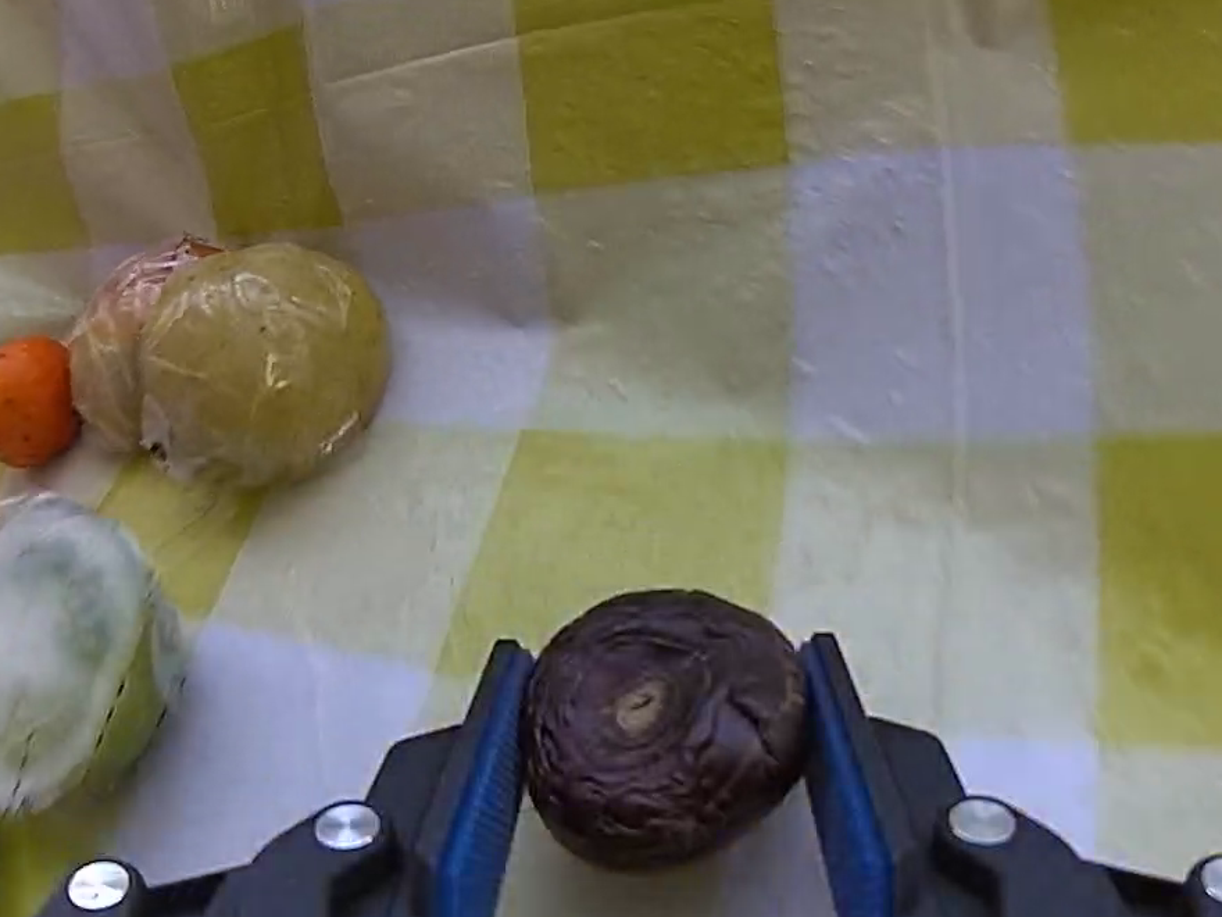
> Is pulling the plastic-wrapped green melon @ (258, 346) to the right in the photo a way to move it away from the dark round fruit @ (660, 703)?
no
> To set a sponge in the opposite half of the image from the plastic-wrapped green melon, should the robot put it in the left or right half?
right
